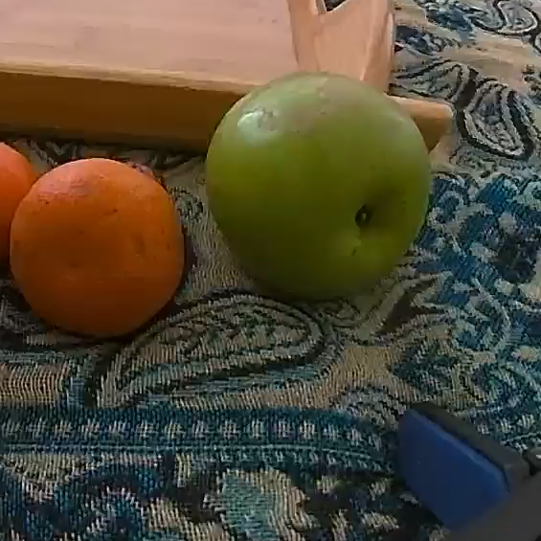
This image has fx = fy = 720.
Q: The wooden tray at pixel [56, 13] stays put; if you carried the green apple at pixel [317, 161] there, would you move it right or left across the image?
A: left
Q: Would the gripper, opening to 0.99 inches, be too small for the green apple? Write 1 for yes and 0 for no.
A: 1
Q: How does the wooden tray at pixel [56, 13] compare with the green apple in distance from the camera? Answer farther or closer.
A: farther
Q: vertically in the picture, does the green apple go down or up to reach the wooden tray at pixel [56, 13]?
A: up
